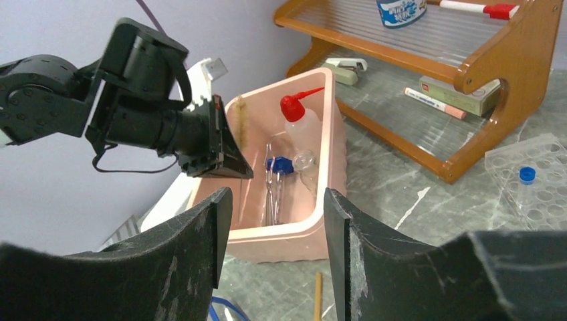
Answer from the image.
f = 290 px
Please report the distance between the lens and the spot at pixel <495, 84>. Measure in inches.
16.0 in

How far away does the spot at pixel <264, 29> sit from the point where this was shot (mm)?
748 mm

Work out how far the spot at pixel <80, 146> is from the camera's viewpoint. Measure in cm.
60.7 cm

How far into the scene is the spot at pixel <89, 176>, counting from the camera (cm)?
63.9 cm

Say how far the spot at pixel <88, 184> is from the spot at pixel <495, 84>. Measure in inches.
31.3 in

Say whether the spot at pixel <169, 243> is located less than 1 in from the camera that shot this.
nope

